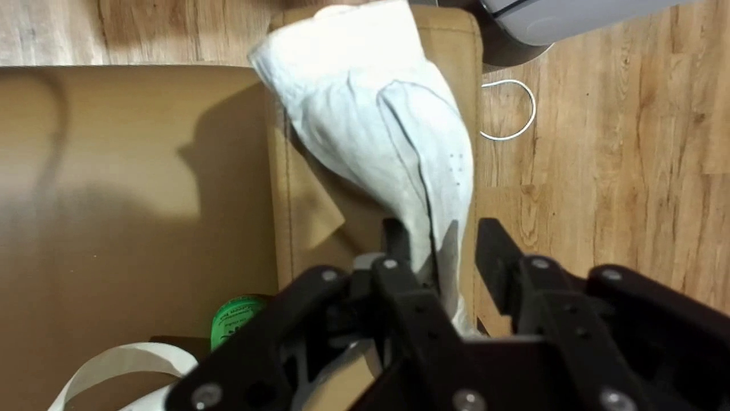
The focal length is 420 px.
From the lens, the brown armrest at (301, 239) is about 0.197 metres away.
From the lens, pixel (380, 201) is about 0.166 metres away.
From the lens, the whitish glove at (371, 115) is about 0.161 metres away.
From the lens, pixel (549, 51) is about 0.946 metres away.
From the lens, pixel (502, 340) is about 0.097 metres away.
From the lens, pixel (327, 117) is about 0.161 metres away.
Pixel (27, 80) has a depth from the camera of 0.382 metres.
